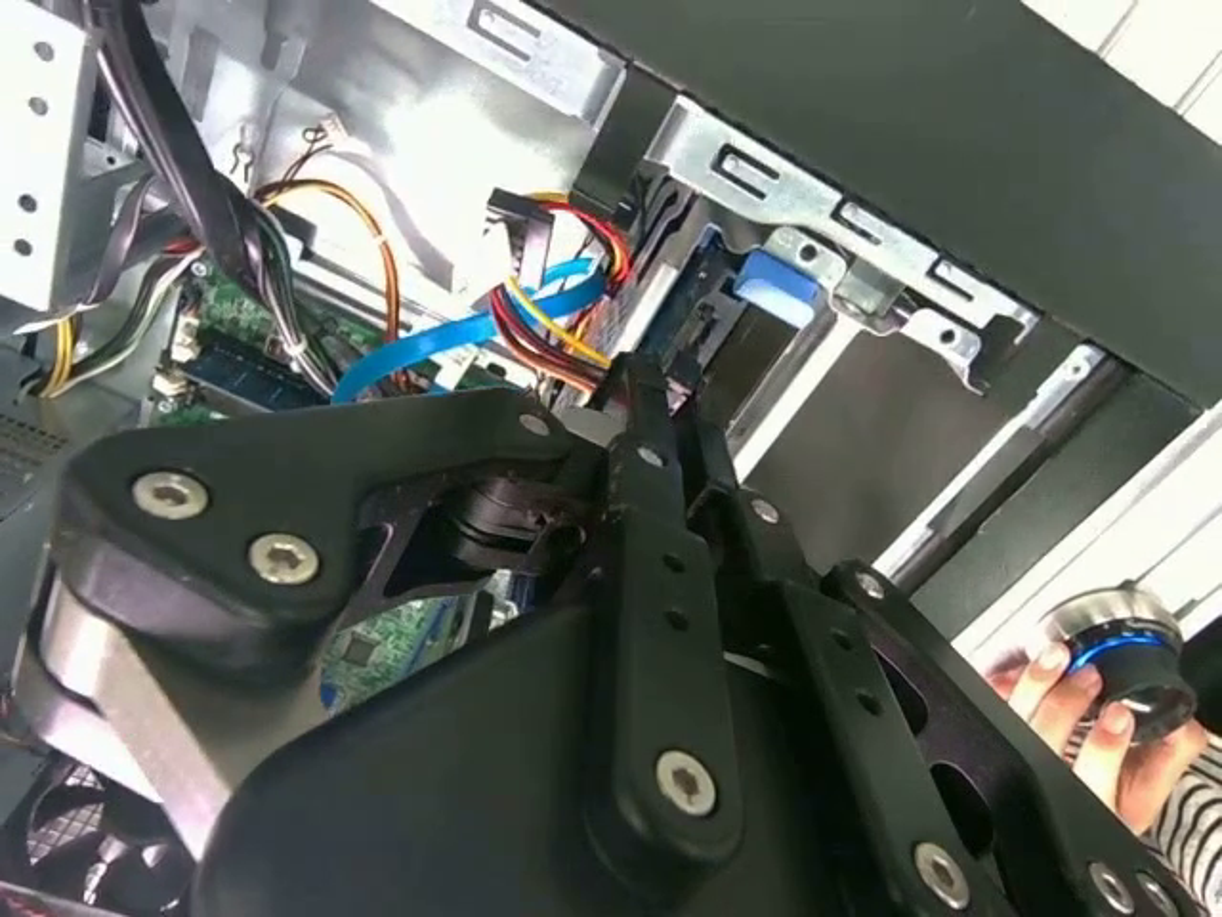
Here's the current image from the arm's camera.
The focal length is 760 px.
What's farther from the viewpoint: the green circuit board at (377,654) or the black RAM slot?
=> The green circuit board
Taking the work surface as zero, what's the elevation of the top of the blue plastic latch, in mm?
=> 166 mm
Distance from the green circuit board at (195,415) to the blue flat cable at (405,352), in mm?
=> 192 mm
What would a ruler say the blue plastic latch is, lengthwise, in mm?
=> 17 mm
